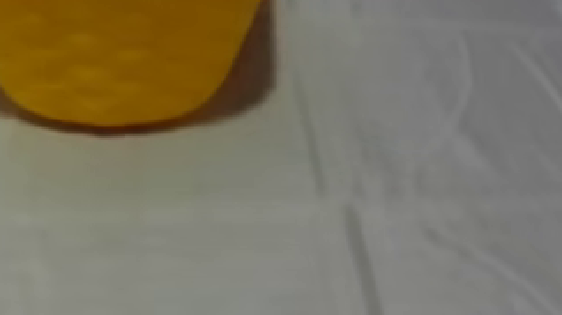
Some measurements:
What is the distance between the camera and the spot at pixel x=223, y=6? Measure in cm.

31.7 cm from the camera.

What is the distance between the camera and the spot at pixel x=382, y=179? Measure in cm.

36.4 cm from the camera.

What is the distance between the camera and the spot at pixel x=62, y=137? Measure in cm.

36.0 cm from the camera.

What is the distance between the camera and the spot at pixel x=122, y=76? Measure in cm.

33.4 cm from the camera.

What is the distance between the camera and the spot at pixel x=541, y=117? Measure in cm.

42.2 cm from the camera.

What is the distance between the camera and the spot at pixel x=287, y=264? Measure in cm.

31.7 cm from the camera.

